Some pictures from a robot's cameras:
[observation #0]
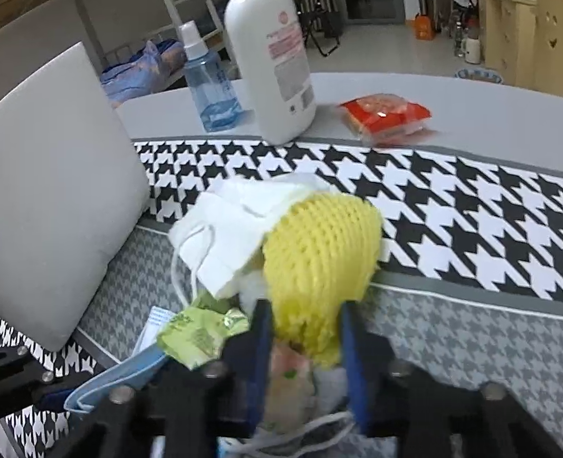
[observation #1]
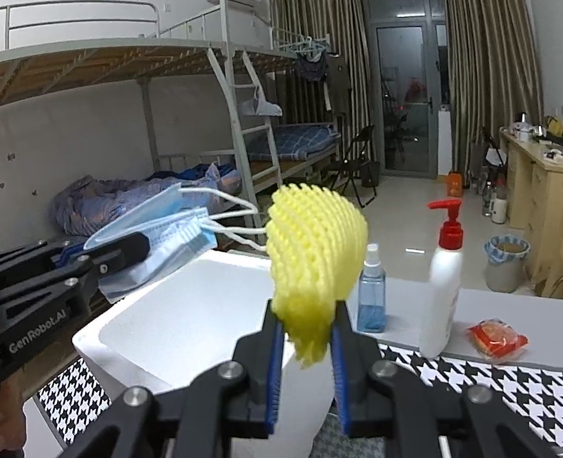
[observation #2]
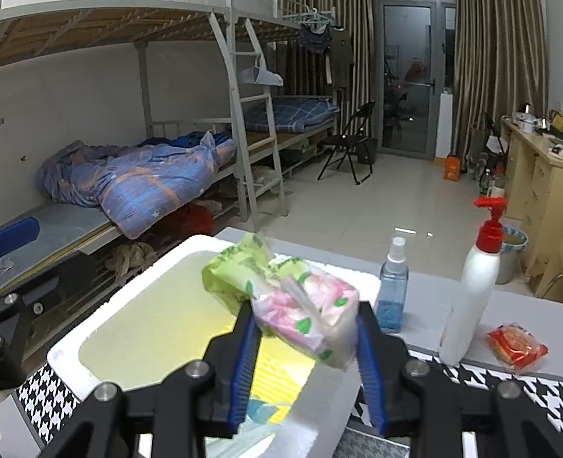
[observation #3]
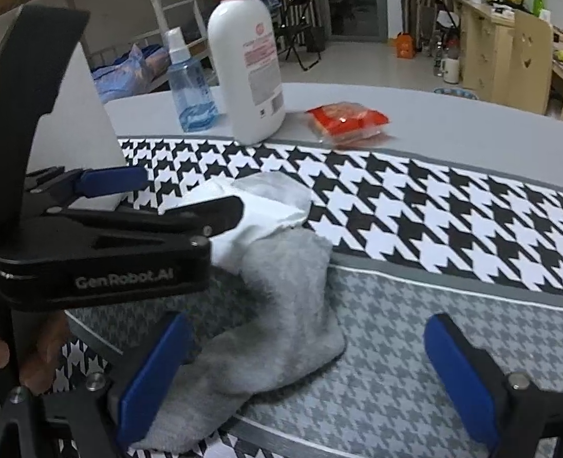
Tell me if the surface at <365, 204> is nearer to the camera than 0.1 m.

Nope

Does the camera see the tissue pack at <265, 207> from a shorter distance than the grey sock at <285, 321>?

Nope

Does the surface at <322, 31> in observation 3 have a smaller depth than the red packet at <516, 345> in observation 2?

Nope

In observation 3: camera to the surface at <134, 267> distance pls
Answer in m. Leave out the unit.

0.099

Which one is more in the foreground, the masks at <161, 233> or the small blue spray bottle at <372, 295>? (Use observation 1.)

masks

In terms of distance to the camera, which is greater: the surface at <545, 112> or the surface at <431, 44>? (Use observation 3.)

surface at <431, 44>

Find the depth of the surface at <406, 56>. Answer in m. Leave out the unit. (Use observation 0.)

2.187

